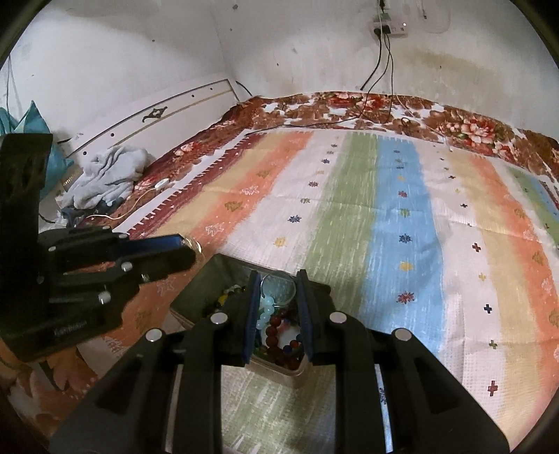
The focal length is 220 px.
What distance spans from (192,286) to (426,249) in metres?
0.322

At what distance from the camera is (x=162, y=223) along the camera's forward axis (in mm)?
424

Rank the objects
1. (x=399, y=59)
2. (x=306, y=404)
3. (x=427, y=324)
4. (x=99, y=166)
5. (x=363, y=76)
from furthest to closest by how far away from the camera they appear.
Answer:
1. (x=363, y=76)
2. (x=399, y=59)
3. (x=99, y=166)
4. (x=427, y=324)
5. (x=306, y=404)

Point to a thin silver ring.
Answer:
(278, 287)

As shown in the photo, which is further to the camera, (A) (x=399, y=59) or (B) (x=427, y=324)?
(A) (x=399, y=59)

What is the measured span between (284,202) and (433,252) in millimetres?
282

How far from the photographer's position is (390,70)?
73.1 cm

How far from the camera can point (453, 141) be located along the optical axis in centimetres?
55.2

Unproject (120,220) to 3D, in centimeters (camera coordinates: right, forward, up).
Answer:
(-41.1, 44.4, 1.3)

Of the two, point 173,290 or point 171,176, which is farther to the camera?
point 171,176

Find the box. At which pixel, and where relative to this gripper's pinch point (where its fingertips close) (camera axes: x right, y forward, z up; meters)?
(199,286), offset (-0.091, 0.094, -0.032)

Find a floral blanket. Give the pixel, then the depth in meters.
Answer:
(349, 105), 0.859 meters

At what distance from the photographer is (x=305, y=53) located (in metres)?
0.864

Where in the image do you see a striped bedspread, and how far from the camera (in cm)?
[395, 224], 32.3 cm

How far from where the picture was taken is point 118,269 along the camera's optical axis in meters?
0.093

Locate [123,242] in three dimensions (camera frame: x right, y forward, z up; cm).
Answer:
(-10.7, 11.9, -1.2)

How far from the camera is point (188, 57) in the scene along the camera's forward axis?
33.25 inches

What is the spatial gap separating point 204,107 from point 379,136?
904mm

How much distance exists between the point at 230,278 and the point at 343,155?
17.39 inches

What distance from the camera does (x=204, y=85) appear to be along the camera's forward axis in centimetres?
97.7

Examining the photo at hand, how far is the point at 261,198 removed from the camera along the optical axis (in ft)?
1.436
